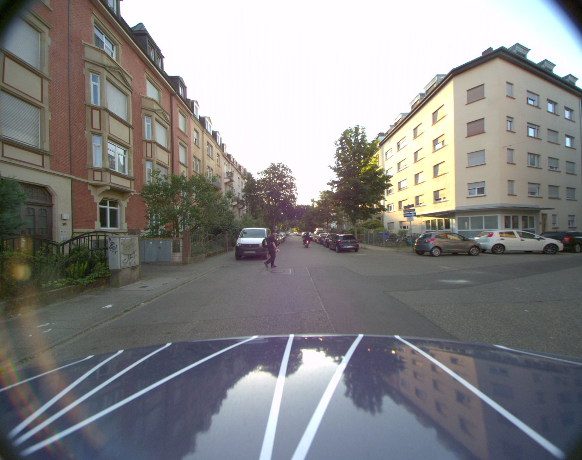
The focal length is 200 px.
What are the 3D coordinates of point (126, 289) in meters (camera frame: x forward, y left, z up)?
(6.15, 4.97, -1.71)

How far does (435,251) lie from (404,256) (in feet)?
6.72

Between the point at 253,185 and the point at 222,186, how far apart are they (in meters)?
5.02

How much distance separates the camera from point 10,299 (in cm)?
409

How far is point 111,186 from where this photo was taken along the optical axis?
12.2 meters

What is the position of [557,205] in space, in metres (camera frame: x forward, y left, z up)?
(20.86, -27.13, 2.73)

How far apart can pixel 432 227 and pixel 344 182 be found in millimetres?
15502

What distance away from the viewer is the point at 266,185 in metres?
36.8

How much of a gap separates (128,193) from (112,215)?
6.08 feet

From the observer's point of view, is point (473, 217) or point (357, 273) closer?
point (357, 273)

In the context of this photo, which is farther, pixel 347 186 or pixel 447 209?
pixel 447 209

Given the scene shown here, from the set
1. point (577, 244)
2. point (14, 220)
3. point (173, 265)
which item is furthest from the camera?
point (577, 244)

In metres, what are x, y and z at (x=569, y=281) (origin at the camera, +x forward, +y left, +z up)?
(6.42, -8.70, -1.56)

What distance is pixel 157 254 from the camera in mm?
10300

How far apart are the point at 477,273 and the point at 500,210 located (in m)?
14.8

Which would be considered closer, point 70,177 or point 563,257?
point 70,177

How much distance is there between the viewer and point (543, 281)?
6.51 meters

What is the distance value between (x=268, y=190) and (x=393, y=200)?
67.3ft

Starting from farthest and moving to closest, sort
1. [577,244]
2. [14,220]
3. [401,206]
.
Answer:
1. [401,206]
2. [577,244]
3. [14,220]

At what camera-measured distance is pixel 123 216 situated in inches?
545

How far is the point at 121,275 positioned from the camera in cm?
596

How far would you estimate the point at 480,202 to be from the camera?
18.1 meters

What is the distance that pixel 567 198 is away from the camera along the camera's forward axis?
22.5 m
